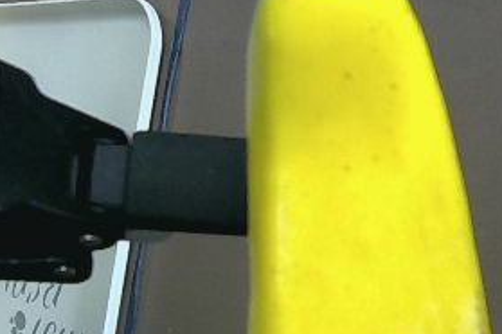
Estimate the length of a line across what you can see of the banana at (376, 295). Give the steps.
True size ≈ 3.3 cm
Opposite edges: (252, 303), (482, 289)
Size in pixels = √((482 − 252)² + (303 − 289)²) = 230 px
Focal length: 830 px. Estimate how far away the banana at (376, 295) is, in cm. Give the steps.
Distance = focal length × true size ÷ size in pixels = 830 × 3.3 ÷ 230 = 11.9 cm
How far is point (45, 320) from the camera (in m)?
0.559
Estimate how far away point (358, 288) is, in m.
0.118
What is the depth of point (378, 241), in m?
0.121
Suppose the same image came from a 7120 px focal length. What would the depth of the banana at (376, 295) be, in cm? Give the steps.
Distance = focal length × true size ÷ size in pixels = 7120 × 3.3 ÷ 230 = 102.2 cm
